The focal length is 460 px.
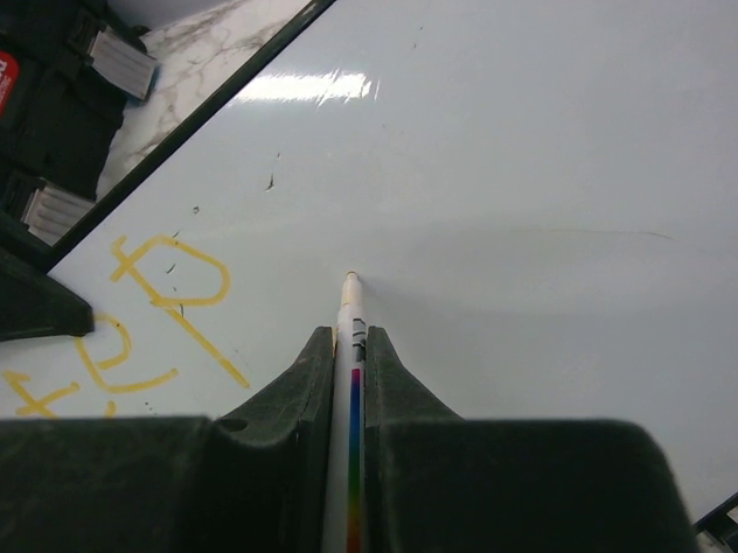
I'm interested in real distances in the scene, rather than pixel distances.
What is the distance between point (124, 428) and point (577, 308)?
0.209 meters

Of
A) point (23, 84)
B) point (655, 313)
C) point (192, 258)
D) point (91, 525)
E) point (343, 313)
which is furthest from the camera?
point (23, 84)

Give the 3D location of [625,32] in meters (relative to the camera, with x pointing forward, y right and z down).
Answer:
(0.199, 0.113, -0.108)

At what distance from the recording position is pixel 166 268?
186 millimetres

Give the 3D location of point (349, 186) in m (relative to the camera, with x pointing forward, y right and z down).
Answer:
(0.188, -0.008, -0.037)

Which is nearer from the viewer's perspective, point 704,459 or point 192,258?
point 192,258

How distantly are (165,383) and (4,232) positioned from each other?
8.5cm

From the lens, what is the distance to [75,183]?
0.541 m

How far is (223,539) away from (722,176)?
0.808 feet

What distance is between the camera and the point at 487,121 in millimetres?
196

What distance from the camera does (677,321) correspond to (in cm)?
21.0

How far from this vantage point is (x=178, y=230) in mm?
183

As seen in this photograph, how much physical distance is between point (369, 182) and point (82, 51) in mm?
533

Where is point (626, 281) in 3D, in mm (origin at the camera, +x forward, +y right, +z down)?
(209, 119, 2)

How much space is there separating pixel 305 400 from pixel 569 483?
0.211 feet

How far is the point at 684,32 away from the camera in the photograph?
200 mm

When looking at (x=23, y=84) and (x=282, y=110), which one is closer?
(x=282, y=110)

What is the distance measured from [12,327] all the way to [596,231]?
0.806 ft

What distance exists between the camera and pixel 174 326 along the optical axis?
19.0 cm

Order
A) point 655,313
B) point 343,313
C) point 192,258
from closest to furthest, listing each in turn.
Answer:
point 343,313 < point 192,258 < point 655,313

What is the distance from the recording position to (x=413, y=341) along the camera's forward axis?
0.678ft

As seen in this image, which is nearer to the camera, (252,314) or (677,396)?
(252,314)

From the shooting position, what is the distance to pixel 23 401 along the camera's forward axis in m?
0.191
